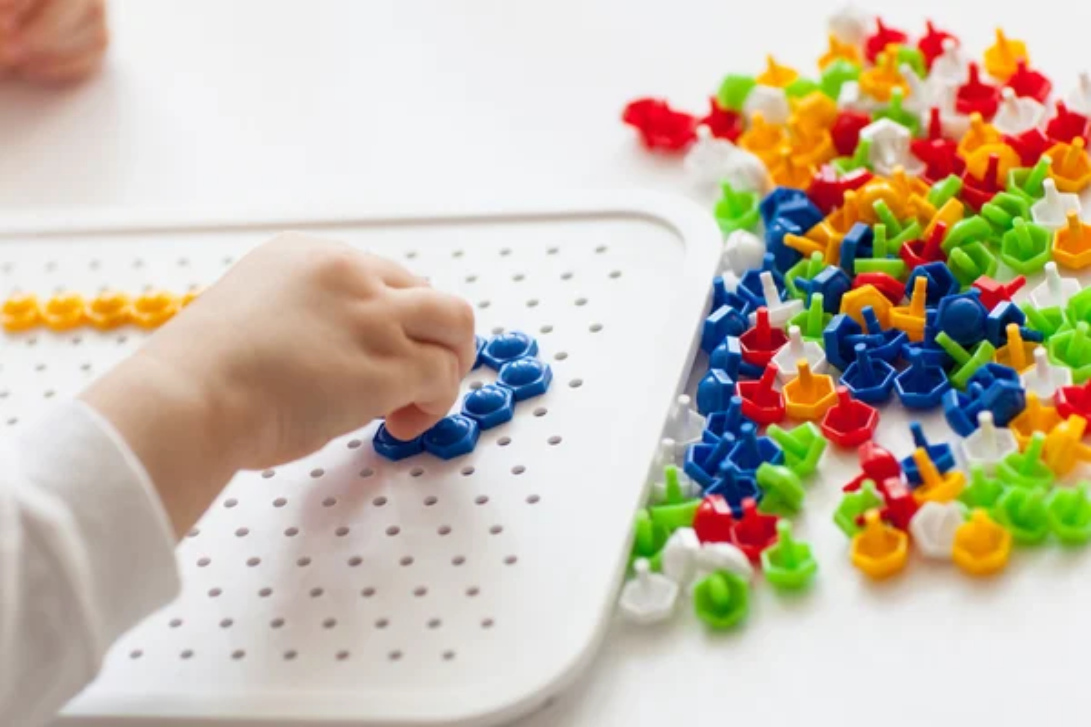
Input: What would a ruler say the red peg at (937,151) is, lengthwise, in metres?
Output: 0.023 metres
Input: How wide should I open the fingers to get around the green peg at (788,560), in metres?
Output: 0.014 metres
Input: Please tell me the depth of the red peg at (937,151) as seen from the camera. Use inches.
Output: 28.5 inches
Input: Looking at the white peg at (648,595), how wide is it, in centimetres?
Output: 1.6 centimetres
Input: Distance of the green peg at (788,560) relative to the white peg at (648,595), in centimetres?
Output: 3.8 centimetres
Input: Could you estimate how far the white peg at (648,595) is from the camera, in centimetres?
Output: 60.4 centimetres
